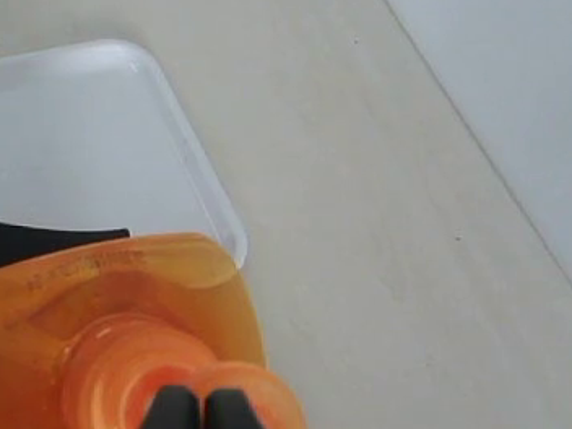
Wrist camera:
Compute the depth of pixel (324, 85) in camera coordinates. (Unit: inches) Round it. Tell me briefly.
Estimated at 21 inches.
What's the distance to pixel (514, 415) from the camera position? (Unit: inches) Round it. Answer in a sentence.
Its depth is about 17 inches.
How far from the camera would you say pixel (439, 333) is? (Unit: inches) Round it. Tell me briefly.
18 inches.
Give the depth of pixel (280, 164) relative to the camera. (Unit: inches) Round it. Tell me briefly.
Approximately 19 inches.
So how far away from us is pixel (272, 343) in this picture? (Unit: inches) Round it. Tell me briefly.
Around 17 inches.
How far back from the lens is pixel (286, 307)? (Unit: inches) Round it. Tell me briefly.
About 17 inches.
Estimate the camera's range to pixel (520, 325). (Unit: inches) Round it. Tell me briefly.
18 inches or so.
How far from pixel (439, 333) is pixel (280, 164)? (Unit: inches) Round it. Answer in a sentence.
I get 5 inches.
